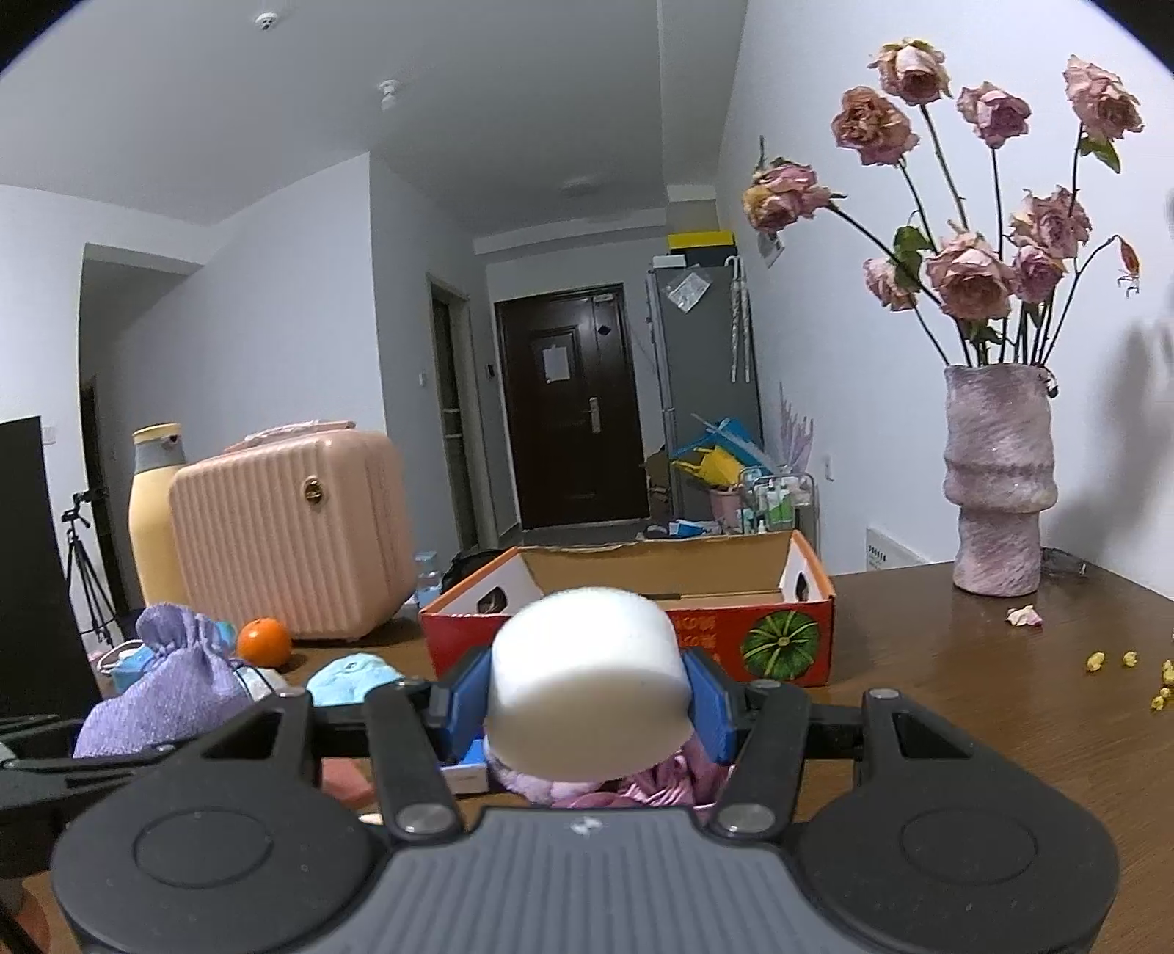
> If I put my fingers on the left side of the light blue plush, from the camera's view, are they between the light blue plush and the white foam cylinder at (591, 682)?
[A] no
[B] yes
A
> Mirror the photo across its vertical centre line. From the white foam cylinder at (591, 682), which way is the light blue plush now, right or left?
[A] left
[B] right
B
> Making a collage where they overlap and the real depth order is kept, which of the light blue plush or the white foam cylinder at (591, 682) goes behind?
[A] the light blue plush
[B] the white foam cylinder
A
> Suppose someone insists the white foam cylinder at (591, 682) is not closer to the camera than the light blue plush. Are they wrong or right?
[A] right
[B] wrong
B
